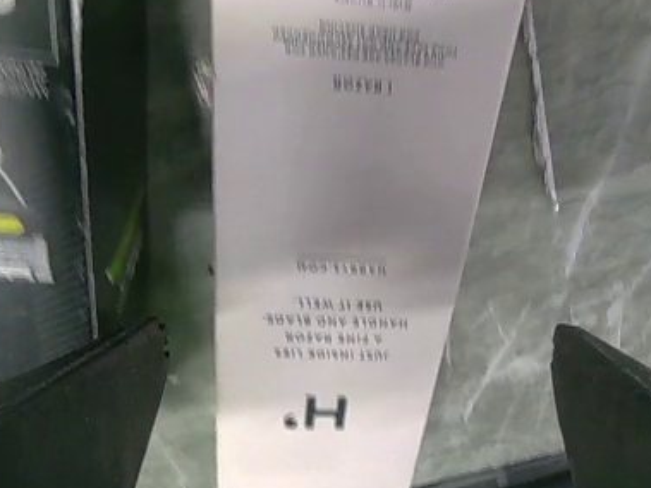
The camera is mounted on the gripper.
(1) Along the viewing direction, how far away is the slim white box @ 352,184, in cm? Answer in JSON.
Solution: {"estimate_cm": 13.9}
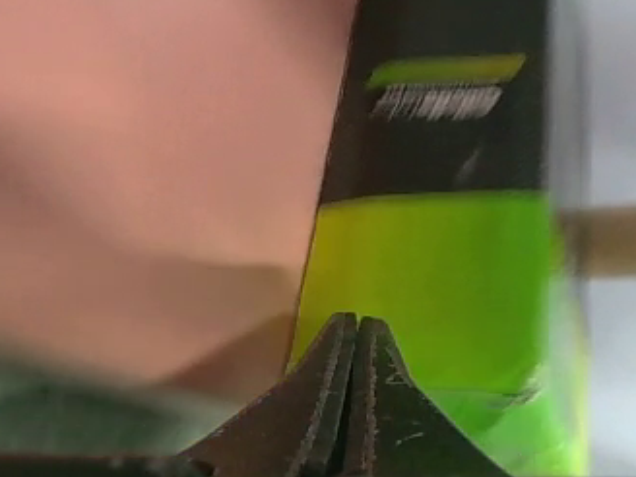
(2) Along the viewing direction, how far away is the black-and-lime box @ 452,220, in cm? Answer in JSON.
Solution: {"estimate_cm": 17.9}
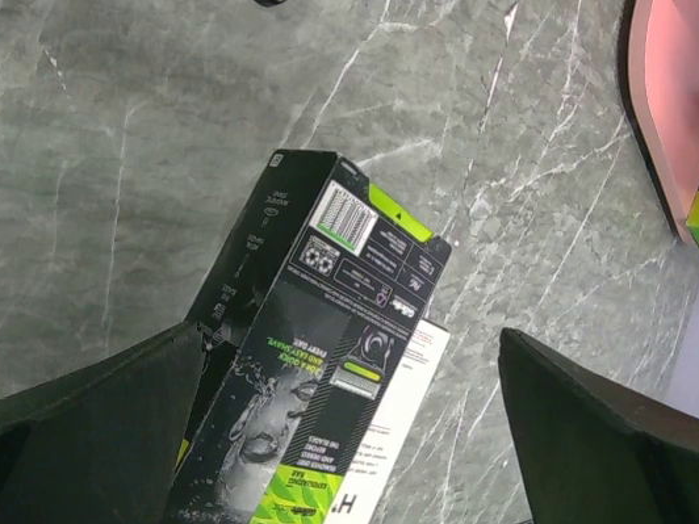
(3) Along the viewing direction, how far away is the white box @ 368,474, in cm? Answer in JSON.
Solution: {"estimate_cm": 31.2}
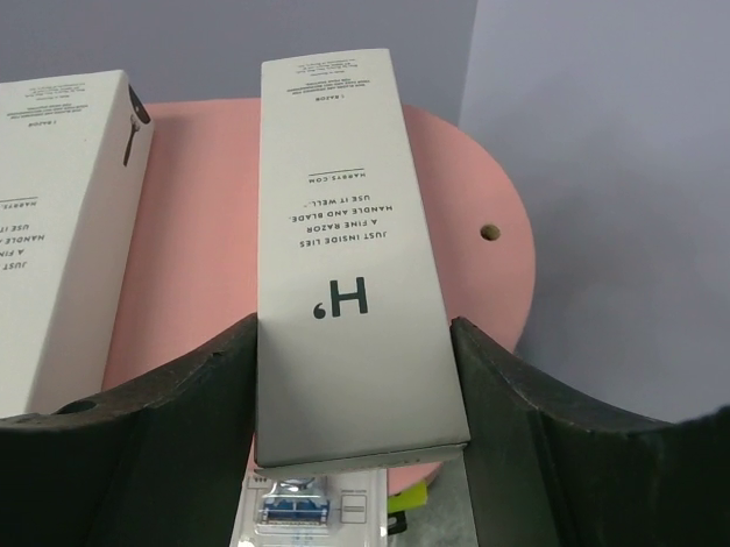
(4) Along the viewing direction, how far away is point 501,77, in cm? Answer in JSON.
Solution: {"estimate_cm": 41.4}
